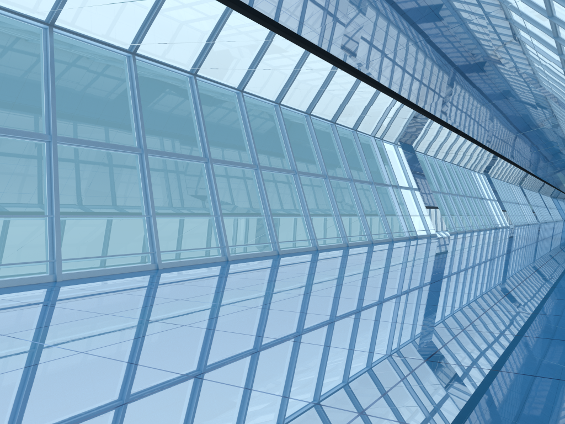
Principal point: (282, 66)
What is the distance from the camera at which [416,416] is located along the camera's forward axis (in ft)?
6.70

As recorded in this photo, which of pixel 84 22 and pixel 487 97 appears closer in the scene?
pixel 84 22

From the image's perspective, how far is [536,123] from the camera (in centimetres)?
1664

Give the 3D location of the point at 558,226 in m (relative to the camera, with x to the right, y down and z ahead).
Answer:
(24.71, 14.31, 41.88)

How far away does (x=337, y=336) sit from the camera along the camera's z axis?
3.46 meters

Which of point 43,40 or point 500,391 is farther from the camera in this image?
point 43,40

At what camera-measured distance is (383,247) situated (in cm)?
1408

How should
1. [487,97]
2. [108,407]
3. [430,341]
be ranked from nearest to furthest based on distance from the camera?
[108,407] → [430,341] → [487,97]

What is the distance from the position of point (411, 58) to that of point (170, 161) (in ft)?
145

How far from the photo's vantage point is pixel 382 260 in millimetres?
9644

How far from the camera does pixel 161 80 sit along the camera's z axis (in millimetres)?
54034

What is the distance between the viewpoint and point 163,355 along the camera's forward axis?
304 cm

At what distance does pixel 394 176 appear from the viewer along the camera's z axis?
21316 mm

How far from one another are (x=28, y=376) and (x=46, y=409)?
0.60 m

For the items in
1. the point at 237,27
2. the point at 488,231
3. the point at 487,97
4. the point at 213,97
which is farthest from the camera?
the point at 213,97

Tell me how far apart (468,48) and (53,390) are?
8.41 metres

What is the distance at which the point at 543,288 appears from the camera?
5.63 metres

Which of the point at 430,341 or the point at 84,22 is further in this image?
the point at 84,22

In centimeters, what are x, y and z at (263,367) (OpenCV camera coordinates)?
(-11, 177, 275)

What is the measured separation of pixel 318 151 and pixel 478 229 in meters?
20.0

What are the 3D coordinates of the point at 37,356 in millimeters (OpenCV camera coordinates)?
(-1596, 1889, 3039)

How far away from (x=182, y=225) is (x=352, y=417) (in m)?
47.7

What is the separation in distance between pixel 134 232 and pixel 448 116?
43.9m
